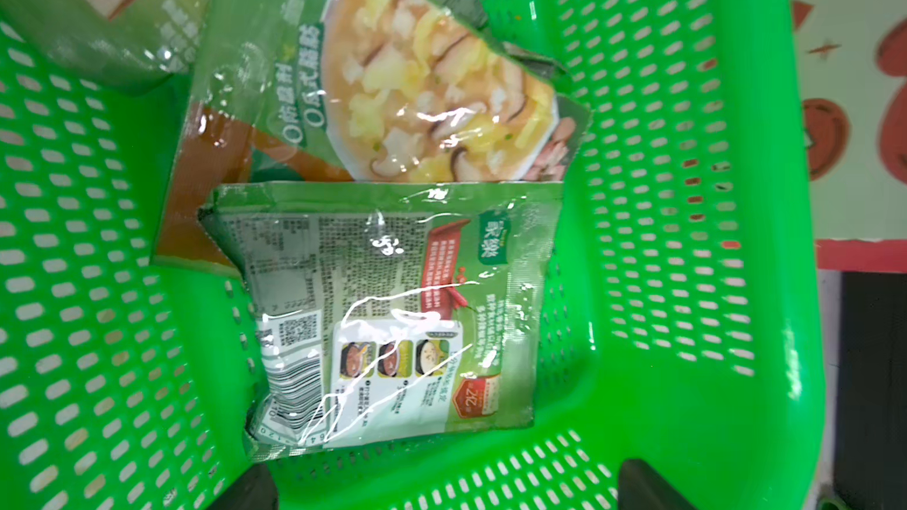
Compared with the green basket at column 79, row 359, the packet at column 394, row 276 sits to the right in the photo.
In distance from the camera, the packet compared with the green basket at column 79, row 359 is farther.
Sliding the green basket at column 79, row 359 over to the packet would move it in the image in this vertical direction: up.
